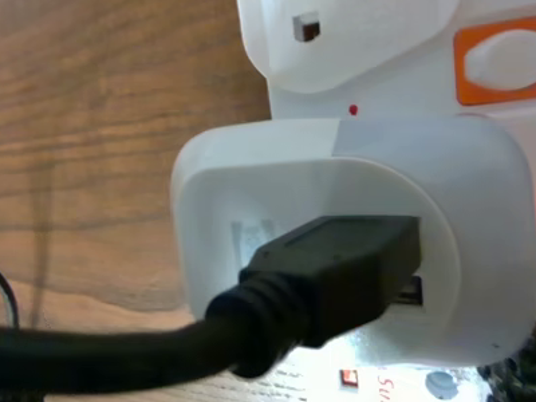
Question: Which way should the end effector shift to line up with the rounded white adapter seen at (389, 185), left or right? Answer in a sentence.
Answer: That's right.

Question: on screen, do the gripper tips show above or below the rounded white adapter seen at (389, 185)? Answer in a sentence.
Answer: The gripper tips appear below the rounded white adapter seen at (389, 185) in the picture.

